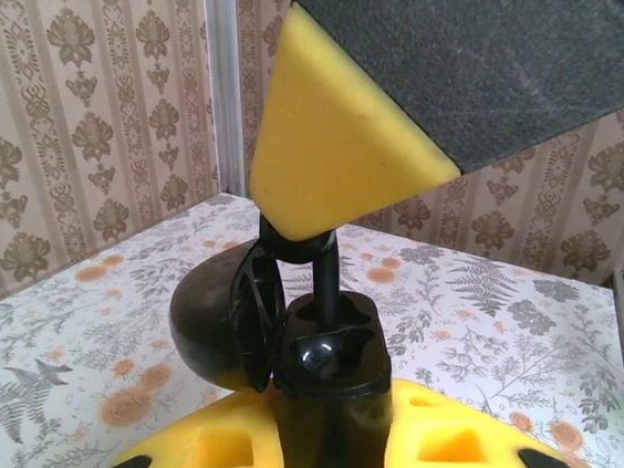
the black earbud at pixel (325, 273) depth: 8.6 cm.
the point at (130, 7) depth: 66.1 cm.
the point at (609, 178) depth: 60.2 cm.
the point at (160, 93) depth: 74.8 cm.
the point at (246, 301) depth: 7.5 cm.
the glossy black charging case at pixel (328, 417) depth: 6.4 cm.
